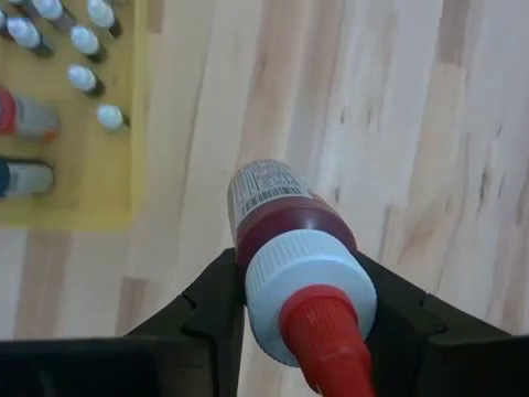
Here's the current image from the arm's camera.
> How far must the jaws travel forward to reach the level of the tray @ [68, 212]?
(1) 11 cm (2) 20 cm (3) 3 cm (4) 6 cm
2
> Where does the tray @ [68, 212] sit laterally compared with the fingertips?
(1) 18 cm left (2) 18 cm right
1
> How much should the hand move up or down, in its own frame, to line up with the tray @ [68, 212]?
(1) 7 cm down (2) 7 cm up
1
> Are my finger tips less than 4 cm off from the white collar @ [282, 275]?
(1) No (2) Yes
2
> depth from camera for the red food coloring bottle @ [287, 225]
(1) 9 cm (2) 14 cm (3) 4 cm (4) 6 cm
1
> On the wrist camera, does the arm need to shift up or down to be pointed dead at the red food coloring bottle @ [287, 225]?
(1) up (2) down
1
